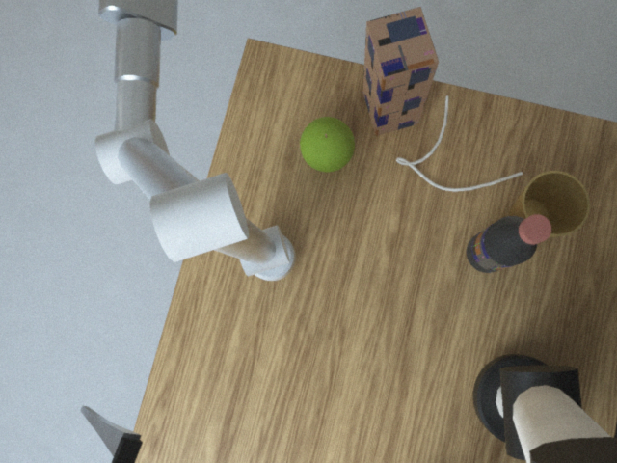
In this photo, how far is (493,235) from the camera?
68.0 cm

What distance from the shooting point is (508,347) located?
31.52 inches

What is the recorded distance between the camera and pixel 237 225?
0.413m

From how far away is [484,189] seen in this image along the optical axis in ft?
2.743

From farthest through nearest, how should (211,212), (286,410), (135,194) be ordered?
(135,194) → (286,410) → (211,212)

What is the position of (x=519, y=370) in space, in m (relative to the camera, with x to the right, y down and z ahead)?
(0.251, 0.166, 0.669)

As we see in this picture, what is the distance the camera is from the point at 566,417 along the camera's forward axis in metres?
0.451

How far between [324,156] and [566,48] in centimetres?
113.1

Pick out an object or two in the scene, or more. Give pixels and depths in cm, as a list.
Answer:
- box [397, 69]: 64.6 cm
- cup [554, 202]: 79.1 cm
- bottle [507, 242]: 65.3 cm

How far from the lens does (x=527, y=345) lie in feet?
2.621

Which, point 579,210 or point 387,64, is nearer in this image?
point 387,64

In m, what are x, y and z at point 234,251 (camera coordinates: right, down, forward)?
(-0.067, 0.018, 0.526)

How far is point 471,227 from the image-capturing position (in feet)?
2.721

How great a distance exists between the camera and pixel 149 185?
18.97 inches

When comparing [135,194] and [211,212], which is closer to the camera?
[211,212]

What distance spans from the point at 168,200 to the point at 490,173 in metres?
0.566

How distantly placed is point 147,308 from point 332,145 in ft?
3.137

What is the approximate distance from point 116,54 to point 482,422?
0.639 meters
